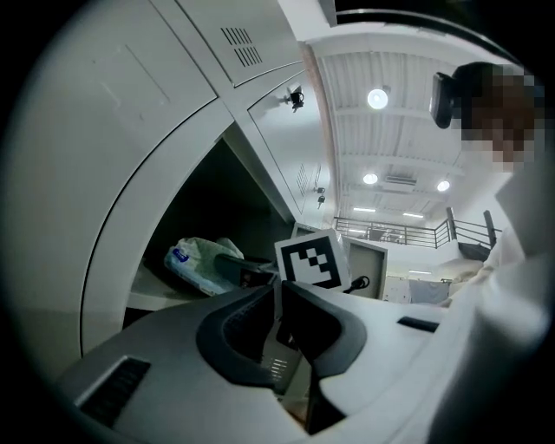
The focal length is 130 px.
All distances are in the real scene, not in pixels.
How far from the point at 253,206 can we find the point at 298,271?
21.8 cm

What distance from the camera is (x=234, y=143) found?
0.476 ft

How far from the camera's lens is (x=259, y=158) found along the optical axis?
17.0 cm

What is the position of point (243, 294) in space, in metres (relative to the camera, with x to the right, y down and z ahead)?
(-0.024, 0.050, 0.081)

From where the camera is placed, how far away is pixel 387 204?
170.37 inches

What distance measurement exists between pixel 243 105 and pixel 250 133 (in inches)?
1.42

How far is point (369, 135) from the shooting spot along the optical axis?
2766 millimetres

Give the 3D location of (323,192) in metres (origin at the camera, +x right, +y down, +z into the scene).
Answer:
(0.156, -0.097, 0.429)

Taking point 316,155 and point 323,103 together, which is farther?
point 323,103

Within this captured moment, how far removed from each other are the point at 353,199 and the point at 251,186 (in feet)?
19.208

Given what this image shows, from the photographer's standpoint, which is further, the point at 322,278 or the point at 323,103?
the point at 323,103

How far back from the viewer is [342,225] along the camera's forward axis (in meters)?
4.783

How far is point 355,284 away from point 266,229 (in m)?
0.235

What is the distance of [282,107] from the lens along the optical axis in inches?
7.86

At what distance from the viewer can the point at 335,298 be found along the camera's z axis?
0.229 ft

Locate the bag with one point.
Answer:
(194, 264)

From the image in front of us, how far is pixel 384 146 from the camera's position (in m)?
2.808

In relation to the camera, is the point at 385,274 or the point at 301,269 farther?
the point at 385,274
